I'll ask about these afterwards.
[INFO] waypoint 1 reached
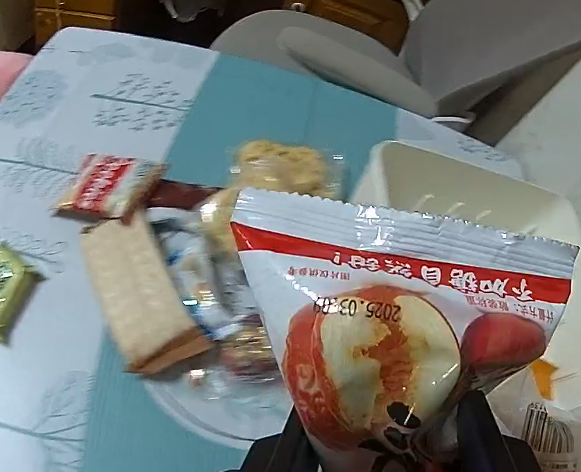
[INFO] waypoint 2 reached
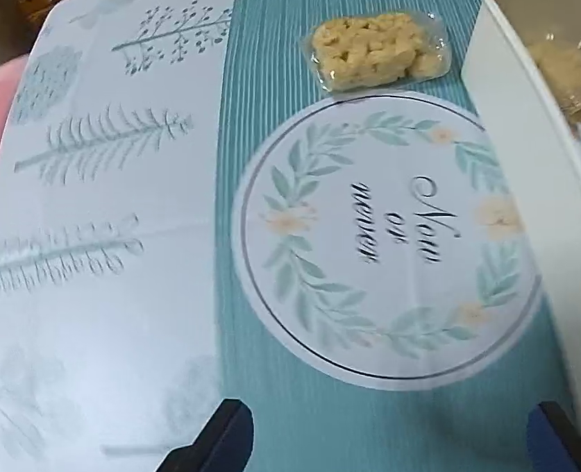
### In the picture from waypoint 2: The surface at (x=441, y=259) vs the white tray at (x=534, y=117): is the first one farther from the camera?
Yes.

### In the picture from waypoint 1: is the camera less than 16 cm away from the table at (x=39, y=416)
No.

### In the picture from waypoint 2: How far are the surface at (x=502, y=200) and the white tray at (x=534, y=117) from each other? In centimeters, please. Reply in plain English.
The distance from the surface at (x=502, y=200) to the white tray at (x=534, y=117) is 7.2 cm.

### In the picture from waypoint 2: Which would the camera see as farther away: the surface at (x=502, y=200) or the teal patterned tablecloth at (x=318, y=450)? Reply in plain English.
Seen from the camera, of the surface at (x=502, y=200) and the teal patterned tablecloth at (x=318, y=450) the further one is the surface at (x=502, y=200).

